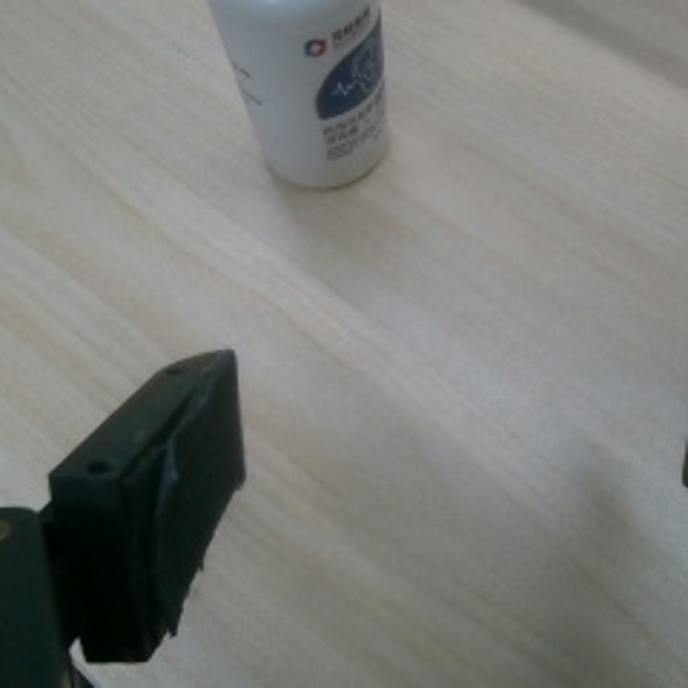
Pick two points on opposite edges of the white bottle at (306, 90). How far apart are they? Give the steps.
Physical size: about 2.7 cm
Edge pixels: (245, 95), (382, 86)
Apparent size = sqrt((382 - 245)^2 + (95 - 86)^2) = 137 px
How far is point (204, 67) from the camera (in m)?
0.16
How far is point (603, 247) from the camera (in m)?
0.14
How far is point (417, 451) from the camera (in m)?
0.12
